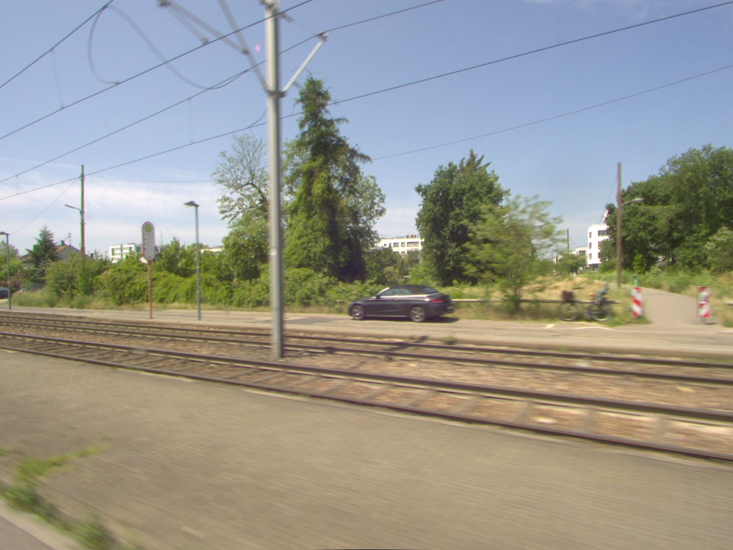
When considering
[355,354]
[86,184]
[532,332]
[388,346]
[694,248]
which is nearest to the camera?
[355,354]

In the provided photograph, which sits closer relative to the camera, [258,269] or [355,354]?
[355,354]

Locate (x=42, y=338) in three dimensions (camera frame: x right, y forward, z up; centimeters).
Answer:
(-974, 1347, -182)

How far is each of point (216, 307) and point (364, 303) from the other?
11.5 meters

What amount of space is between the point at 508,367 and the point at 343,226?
26.9m

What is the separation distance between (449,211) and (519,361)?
4663cm

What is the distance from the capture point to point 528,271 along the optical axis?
18.2 metres

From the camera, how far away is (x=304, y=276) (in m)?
29.0

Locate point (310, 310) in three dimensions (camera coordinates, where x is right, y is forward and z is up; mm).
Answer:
(-2829, 22782, -1732)

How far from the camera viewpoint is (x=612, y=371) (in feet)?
23.8

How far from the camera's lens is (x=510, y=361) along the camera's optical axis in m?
9.09

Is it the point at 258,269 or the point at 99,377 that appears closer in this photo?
the point at 99,377

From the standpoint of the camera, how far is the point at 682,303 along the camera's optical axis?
72.4 ft

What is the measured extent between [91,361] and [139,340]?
13.6 ft

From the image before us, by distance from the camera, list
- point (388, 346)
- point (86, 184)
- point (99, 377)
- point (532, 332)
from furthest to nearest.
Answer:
point (86, 184)
point (532, 332)
point (388, 346)
point (99, 377)

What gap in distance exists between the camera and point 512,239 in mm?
18776

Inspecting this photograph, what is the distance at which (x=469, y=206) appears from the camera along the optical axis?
49.2 metres

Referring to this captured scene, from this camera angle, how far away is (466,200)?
4911 cm

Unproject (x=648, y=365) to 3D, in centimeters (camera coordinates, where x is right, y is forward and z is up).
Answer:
(515, 821, -160)

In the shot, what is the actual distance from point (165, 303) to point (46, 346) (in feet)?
60.4

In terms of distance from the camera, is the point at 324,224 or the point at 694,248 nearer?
the point at 324,224

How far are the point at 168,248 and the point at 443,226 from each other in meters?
36.8

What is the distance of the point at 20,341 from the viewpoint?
13410mm
